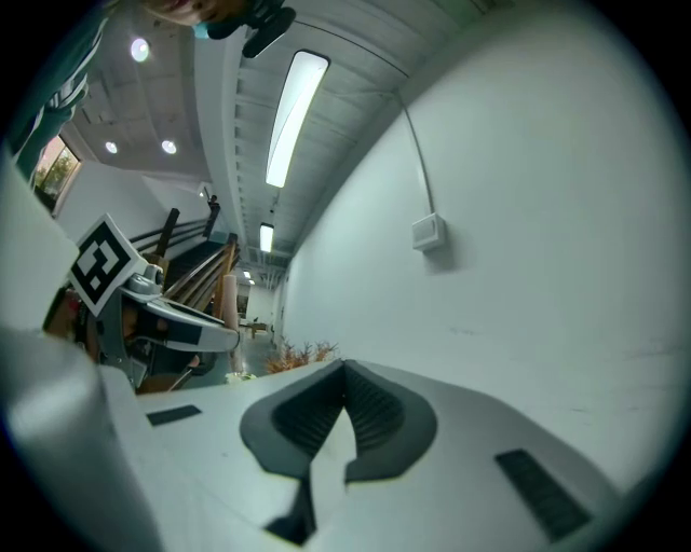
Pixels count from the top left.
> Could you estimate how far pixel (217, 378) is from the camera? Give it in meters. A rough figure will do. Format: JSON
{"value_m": 1.7}
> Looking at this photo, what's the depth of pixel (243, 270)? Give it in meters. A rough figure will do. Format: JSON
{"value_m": 3.9}
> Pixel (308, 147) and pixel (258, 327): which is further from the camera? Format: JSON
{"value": "pixel (258, 327)"}
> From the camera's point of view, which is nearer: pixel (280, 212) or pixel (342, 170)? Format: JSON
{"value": "pixel (342, 170)"}
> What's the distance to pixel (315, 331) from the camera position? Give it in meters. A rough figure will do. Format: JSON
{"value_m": 1.2}
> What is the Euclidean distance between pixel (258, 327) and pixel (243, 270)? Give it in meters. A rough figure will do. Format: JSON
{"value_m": 1.7}
